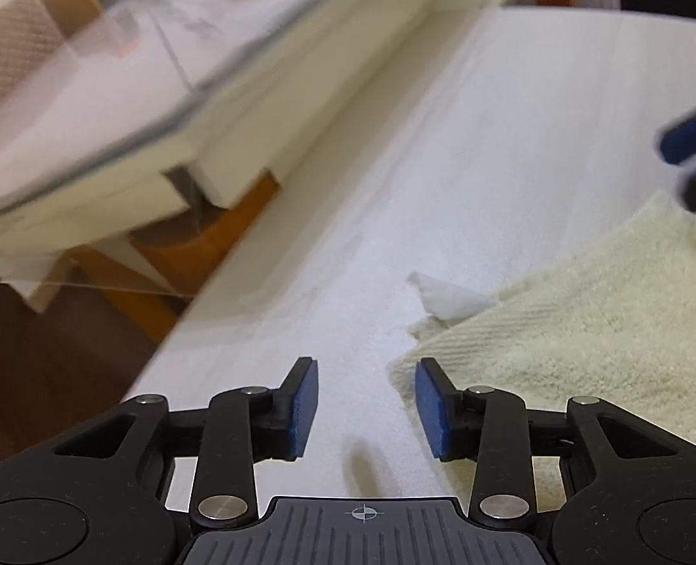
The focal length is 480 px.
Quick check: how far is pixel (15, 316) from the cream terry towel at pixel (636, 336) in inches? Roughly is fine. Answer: Just about 80 inches.
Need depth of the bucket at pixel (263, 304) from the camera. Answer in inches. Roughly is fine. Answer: There isn't a bucket in this view.
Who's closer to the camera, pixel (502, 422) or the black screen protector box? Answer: I can't see the black screen protector box here.
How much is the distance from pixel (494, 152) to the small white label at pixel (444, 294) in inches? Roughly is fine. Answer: Best guess: 4 inches.
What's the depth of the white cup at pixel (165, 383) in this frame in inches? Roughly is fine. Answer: This photo doesn't show any white cup.
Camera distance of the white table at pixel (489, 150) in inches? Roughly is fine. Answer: About 10 inches from the camera.
